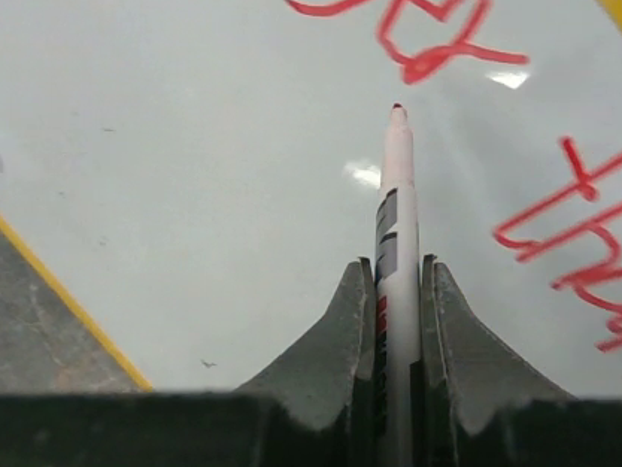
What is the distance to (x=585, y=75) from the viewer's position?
0.17m

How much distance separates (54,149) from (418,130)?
0.551 ft

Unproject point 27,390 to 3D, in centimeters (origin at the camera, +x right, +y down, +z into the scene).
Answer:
(-14.3, 8.0, 36.2)

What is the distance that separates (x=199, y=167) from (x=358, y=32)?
8.9cm

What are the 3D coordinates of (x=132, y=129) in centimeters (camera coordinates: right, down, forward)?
(-6.9, -4.1, 26.5)

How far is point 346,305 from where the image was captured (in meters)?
0.11

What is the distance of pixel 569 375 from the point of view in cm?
21.4

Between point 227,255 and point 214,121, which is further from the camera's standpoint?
point 227,255

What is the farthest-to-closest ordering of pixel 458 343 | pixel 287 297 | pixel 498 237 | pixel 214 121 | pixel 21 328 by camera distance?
pixel 21 328 > pixel 287 297 > pixel 214 121 > pixel 498 237 > pixel 458 343

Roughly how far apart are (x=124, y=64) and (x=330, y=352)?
194 mm

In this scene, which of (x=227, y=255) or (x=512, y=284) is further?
(x=227, y=255)

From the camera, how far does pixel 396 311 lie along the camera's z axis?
0.11m

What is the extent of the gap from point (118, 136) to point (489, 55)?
0.511 ft

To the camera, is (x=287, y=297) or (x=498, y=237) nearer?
(x=498, y=237)

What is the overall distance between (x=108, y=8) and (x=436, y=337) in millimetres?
201

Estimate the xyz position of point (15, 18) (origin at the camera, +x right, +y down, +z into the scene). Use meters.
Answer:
(-0.114, -0.085, 0.269)

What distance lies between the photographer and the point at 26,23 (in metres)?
0.27

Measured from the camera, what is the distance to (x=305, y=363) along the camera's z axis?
8.8 cm

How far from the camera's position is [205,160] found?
25.2 cm

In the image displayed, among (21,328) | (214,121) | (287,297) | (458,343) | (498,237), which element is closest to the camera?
(458,343)

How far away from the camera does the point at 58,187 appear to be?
11.84 inches

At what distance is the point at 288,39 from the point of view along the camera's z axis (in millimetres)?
211

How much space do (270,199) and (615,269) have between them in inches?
4.89
